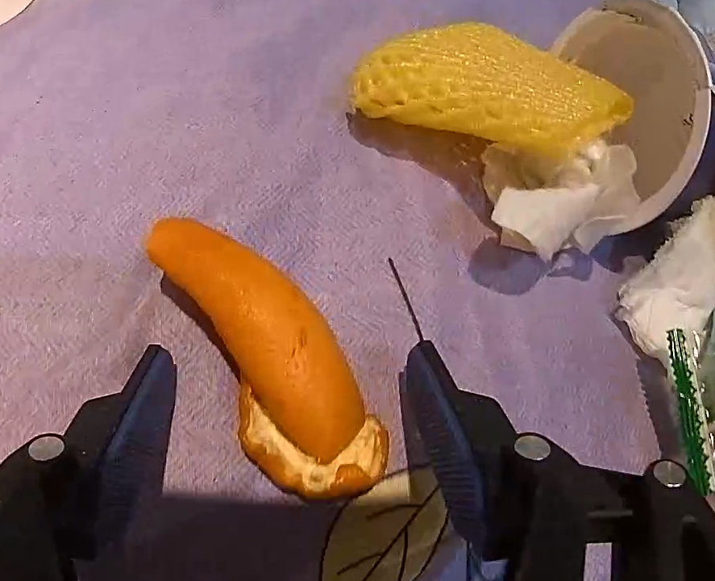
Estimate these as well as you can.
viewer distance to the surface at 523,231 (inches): 5.4
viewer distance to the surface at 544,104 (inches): 5.8
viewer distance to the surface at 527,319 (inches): 6.1
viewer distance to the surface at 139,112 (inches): 6.0
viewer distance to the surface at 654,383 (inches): 6.1
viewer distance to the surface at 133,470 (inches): 3.3
